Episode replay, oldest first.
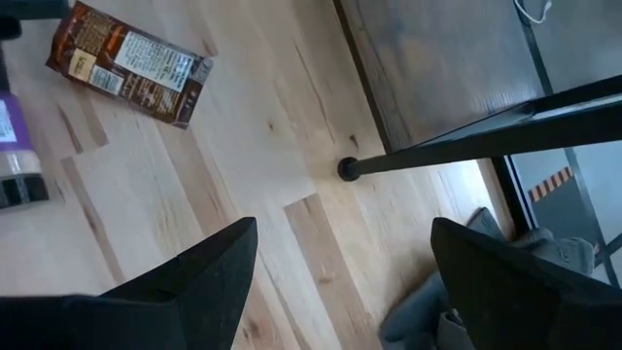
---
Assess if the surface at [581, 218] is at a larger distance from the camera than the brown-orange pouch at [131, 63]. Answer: Yes
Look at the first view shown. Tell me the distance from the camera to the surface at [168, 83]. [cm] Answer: 31.8
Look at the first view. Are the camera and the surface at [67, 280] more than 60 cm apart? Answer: No
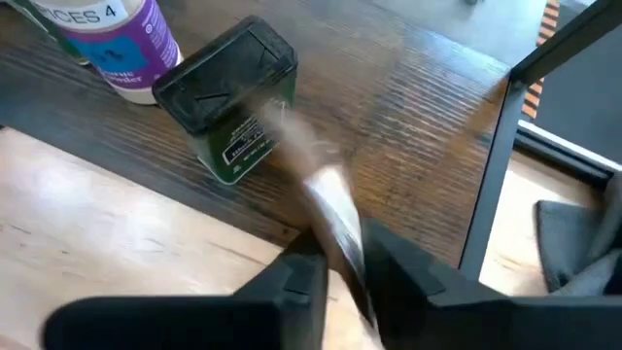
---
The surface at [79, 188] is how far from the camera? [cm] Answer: 29.2
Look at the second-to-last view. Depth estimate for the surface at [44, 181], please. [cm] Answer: 27.9
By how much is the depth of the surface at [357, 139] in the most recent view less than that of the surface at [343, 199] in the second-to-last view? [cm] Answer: 16.5
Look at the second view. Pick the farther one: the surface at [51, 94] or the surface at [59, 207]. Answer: surface at [59, 207]
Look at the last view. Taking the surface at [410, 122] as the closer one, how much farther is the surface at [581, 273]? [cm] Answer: 7.5
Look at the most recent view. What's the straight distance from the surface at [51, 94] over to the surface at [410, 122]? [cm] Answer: 24.0
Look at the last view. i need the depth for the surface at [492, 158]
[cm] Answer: 22.2
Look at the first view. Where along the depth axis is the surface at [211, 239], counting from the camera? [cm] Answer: 8.5
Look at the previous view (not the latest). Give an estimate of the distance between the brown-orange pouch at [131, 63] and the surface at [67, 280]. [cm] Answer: 21.0
